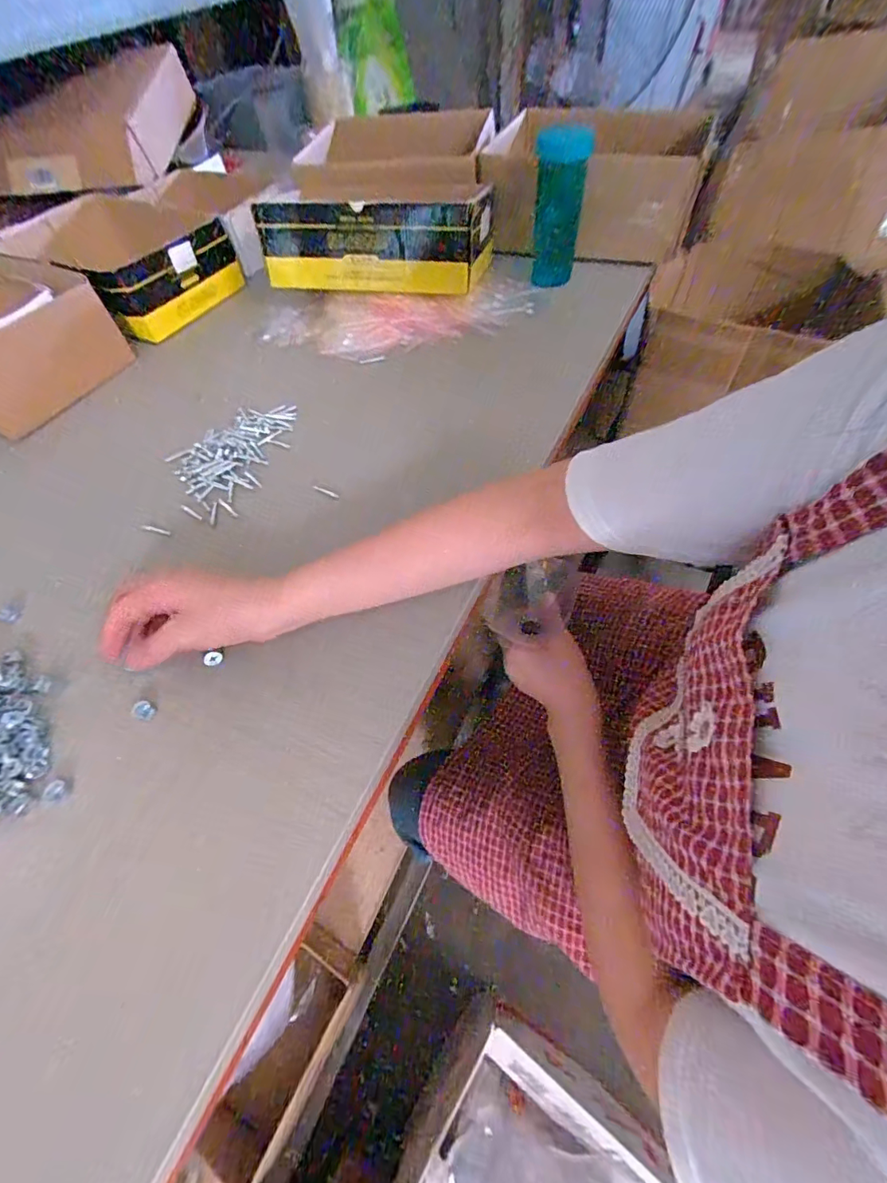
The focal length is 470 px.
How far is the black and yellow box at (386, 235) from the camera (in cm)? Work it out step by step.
Edges: (260, 246), (492, 240)
True size: about 31.7 cm
Apparent size = sqrt((492 - 260)^2 + (246 - 240)^2) = 232 px
Depth = focal length * true size / apparent size = 470 * 31.7 / 232 = 64.2 cm
